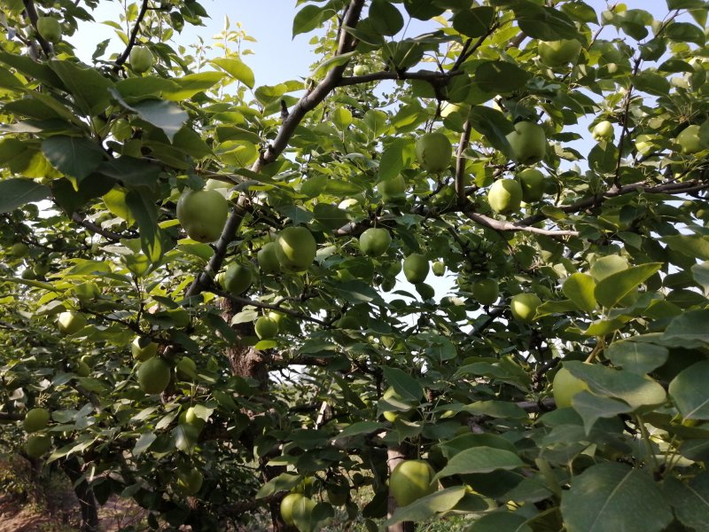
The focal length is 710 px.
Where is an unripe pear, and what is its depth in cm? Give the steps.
Location: (202, 214)
Endpoints: (190, 190), (215, 239)
Apparent size = sqrt((215 - 190)**2 + (239 - 190)**2) = 55 px
Actual size ~ 7.3 cm
Distance from the camera = focal length * actual size / apparent size = 710 * 7.3 / 55 = 94.2 cm
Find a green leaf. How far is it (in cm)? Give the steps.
Location: (619, 384)
Endpoints: (564, 365), (665, 399)
Apparent size = sqrt((665 - 564)**2 + (399 - 365)**2) = 107 px
Actual size ~ 9.3 cm
Distance from the camera = focal length * actual size / apparent size = 710 * 9.3 / 107 = 61.7 cm
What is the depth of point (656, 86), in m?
1.15
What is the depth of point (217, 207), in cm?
92.9
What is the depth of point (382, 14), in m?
0.84
